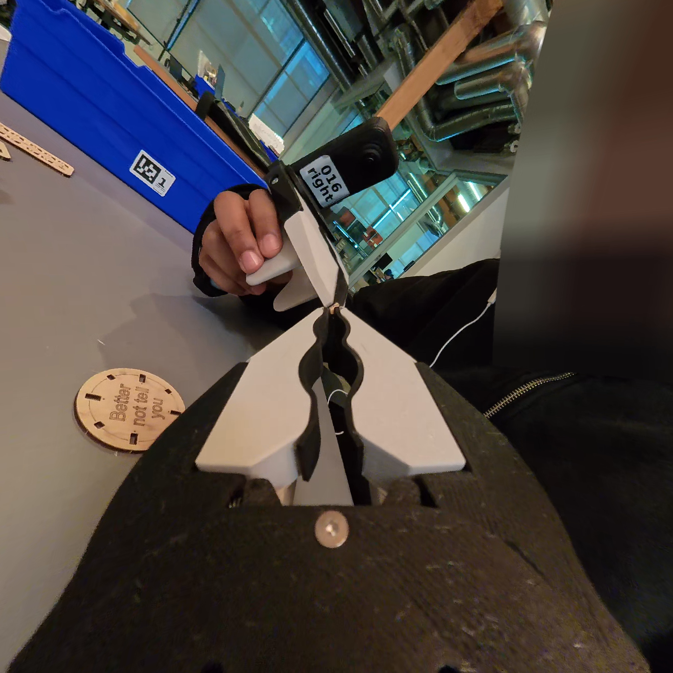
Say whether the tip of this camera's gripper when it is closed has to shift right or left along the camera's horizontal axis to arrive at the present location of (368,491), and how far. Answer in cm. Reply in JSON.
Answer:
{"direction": "right", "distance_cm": 2.7}

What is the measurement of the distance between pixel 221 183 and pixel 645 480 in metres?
0.462

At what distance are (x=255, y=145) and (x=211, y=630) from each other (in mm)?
1722

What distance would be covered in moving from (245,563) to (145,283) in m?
0.253

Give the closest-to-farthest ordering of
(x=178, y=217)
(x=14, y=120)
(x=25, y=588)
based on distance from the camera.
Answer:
1. (x=25, y=588)
2. (x=14, y=120)
3. (x=178, y=217)

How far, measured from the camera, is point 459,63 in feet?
7.884

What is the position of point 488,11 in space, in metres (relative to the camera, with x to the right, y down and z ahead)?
(1.186, -2.537, 2.203)

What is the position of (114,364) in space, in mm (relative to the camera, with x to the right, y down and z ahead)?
(-130, 16, 166)

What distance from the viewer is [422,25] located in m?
3.039

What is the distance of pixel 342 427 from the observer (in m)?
0.310

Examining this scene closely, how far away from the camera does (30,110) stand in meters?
0.290

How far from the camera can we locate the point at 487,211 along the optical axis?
2.910 metres

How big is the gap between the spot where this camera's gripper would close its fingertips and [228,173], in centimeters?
29.5

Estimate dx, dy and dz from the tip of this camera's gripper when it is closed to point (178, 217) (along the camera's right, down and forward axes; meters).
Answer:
(-0.205, -0.140, 0.214)

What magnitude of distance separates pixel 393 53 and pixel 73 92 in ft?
15.081

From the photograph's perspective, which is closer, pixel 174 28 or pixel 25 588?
pixel 25 588

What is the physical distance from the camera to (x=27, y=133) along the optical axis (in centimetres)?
26.1

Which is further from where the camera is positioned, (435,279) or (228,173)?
(435,279)

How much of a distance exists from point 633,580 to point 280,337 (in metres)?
0.221

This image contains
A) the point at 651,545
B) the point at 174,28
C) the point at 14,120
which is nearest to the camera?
the point at 651,545

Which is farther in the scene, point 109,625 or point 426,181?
point 426,181

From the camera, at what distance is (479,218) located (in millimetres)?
2930

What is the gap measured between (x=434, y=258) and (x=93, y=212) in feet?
10.474

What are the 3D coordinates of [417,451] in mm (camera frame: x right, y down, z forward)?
(19, 28, 68)

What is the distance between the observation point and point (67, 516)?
0.352ft

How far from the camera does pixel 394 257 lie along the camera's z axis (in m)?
4.528

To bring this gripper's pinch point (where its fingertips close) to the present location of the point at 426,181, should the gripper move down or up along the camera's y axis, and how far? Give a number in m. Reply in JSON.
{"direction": "up", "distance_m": 2.632}
